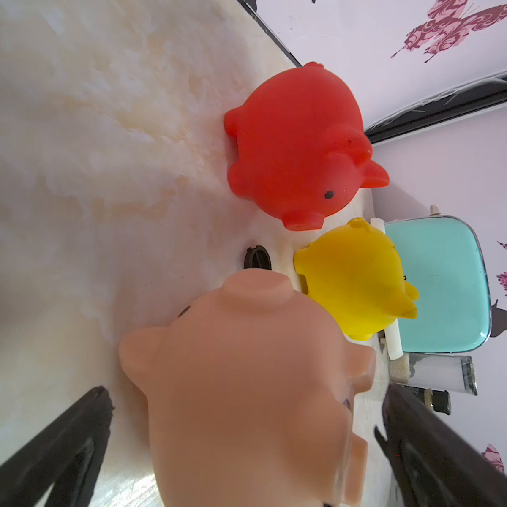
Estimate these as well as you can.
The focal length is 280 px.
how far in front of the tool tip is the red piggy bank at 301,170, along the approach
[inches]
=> 5.3 inches.
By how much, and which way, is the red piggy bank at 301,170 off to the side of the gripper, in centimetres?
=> Right 4.0 centimetres.
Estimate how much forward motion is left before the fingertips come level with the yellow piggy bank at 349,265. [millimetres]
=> 182 millimetres.
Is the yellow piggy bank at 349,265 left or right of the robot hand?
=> Right.
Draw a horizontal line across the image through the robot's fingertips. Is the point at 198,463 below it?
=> Yes.
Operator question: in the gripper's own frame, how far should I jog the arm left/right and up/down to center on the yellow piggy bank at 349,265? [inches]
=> Right 4.2 inches, down 2.3 inches.
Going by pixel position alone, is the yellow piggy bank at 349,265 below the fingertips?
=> No.
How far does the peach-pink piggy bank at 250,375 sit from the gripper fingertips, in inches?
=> 0.4 inches.
